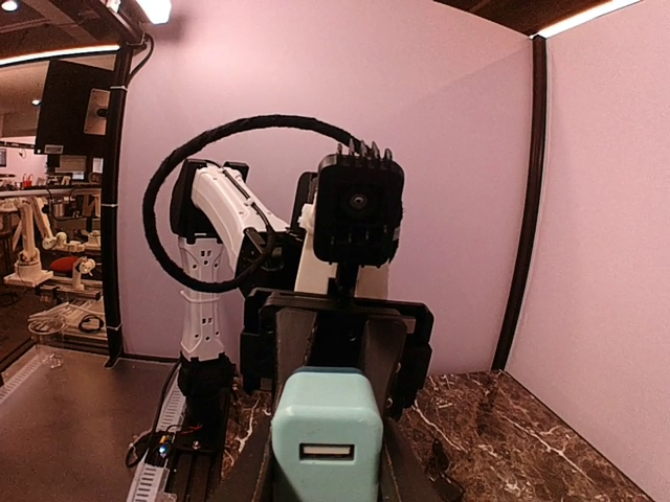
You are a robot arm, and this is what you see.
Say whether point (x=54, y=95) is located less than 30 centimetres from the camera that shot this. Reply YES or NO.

NO

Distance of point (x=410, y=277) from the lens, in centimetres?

I'd say 83.5 centimetres.

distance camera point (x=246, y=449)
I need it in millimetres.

It's 74 millimetres away.

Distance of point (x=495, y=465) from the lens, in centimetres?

The camera is 50.6 centimetres from point (x=495, y=465).

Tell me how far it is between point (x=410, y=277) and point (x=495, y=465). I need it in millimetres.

~466 millimetres

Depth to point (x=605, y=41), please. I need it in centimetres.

Roughly 54.6 centimetres.

